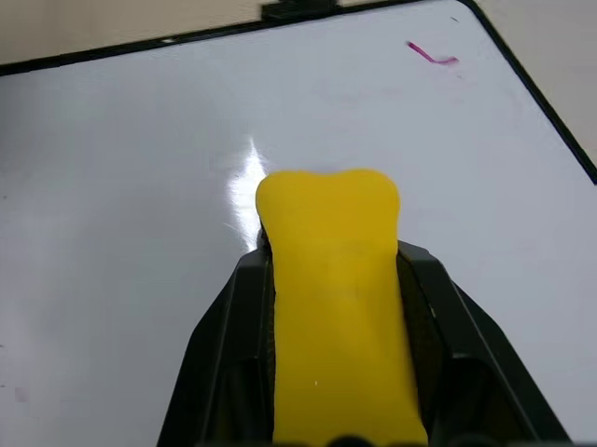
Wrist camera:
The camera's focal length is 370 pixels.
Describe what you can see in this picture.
A yellow object with a rounded top sits between the black jaws of a gripper. Behind it is a shiny white surface with a dark border, a bright reflection and a small pinkish-purple mark. Beyond the border is a beige area.

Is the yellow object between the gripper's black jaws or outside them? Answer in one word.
Between

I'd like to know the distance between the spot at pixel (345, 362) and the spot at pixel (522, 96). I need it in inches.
4.7 inches

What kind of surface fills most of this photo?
A glossy white board

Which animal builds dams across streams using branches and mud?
The beaver

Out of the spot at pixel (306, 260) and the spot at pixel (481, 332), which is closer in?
the spot at pixel (481, 332)

